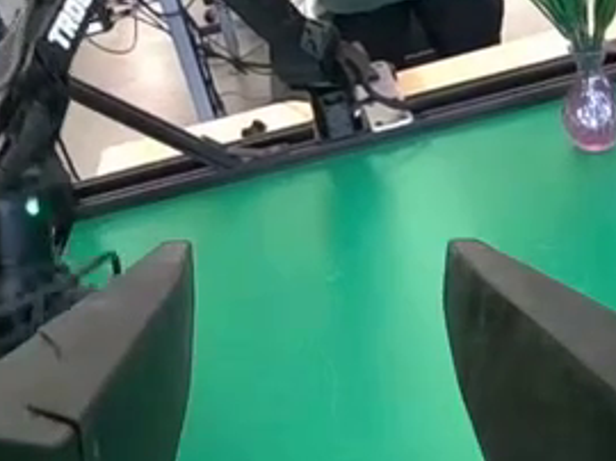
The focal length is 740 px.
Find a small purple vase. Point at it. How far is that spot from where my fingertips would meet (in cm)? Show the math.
Where the fingertips would meet: at (322, 276), depth ≈ 10.9 cm
Small purple vase: at (596, 117), depth ≈ 73.6 cm
Ahead = object depth - fingertip depth = 73.6 - 10.9 = 62.7 cm
Right of the fingertips ≈ 33.4 cm
Down from the fingertips ≈ -5.1 cm
Distance = sqrt(ahead^2 + right^2 + down^2) = sqrt(62.7^2 + 33.4^2 + (-5.1)^2) = 71.2 cm
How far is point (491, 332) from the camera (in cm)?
9.0
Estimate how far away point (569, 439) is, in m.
0.074
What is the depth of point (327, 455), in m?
0.535
